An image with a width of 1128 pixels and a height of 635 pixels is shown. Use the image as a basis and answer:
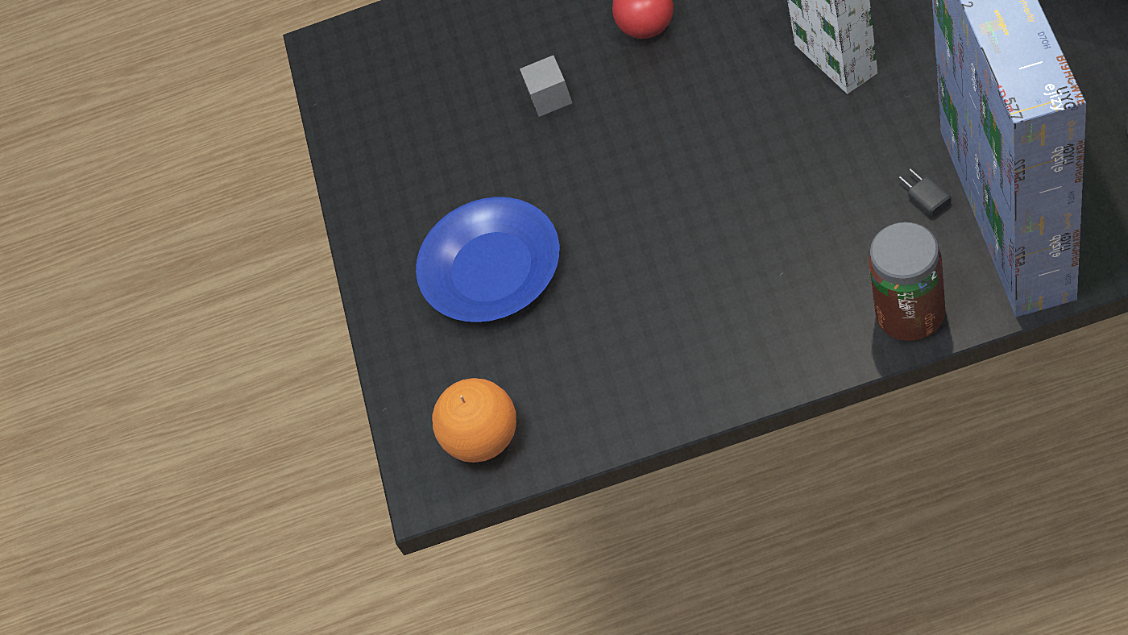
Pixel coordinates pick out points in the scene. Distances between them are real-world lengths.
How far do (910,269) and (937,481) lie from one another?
98.0 cm

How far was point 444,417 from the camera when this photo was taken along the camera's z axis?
1.60 metres

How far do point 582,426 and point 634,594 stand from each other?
2.830 feet

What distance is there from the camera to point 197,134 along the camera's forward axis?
306.8cm

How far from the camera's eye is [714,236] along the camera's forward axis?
67.53 inches

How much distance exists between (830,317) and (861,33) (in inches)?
11.20

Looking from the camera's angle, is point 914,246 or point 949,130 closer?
point 914,246

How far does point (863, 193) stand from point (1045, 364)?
35.44 inches

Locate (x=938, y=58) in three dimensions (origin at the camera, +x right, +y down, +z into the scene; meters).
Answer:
(0.340, -0.235, 1.612)

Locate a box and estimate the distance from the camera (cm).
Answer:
(1014, 142), 137.7 cm

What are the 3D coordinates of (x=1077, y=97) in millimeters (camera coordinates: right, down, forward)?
(392, -168, 1357)

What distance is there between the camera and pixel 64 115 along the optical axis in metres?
3.16

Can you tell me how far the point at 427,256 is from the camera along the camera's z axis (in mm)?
1757

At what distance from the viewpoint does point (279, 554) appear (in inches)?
102.57

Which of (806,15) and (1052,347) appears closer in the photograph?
(806,15)

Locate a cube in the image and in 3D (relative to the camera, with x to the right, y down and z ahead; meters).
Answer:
(546, 85), at (-0.018, -0.236, 1.809)

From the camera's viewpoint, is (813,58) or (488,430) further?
(813,58)

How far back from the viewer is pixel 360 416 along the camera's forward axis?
2.70 metres

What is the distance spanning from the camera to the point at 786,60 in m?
1.81
